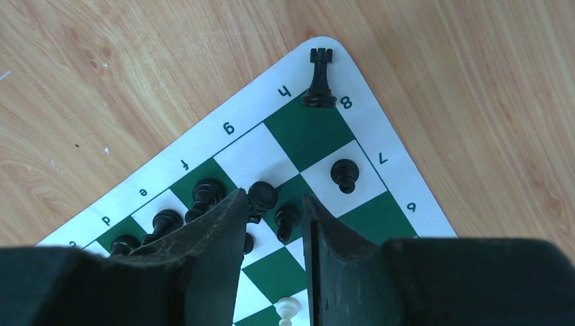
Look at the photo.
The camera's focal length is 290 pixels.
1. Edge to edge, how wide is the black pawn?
0.5 in
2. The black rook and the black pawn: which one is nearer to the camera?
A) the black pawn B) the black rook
B) the black rook
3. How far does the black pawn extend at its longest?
0.8 in
